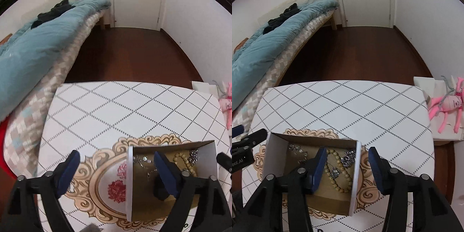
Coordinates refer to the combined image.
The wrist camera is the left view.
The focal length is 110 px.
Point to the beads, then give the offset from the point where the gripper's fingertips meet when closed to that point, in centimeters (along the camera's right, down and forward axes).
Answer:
(185, 162), offset (15.4, 6.0, 6.2)

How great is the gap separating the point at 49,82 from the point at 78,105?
0.166 metres

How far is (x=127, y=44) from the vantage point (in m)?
1.194

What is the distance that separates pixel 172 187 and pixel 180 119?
0.722ft

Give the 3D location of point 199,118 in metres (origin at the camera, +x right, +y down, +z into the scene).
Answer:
(0.234, 0.003, 0.243)

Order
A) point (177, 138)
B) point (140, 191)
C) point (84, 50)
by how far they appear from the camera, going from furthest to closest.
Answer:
point (84, 50) → point (177, 138) → point (140, 191)

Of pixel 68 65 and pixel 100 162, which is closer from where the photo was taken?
pixel 100 162

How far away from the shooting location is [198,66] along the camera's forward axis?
82.5cm

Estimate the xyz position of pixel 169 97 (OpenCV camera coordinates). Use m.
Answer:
(0.146, -0.052, 0.272)

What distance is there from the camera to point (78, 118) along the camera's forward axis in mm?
249

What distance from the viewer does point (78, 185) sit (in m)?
0.182

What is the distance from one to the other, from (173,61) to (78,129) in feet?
4.296

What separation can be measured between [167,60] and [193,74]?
35.2 cm

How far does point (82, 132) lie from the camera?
0.234 meters

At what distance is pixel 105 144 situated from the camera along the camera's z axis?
0.222 m

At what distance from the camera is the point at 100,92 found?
0.279 metres

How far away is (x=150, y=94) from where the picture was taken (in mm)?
274

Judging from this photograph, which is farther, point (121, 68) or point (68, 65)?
point (121, 68)
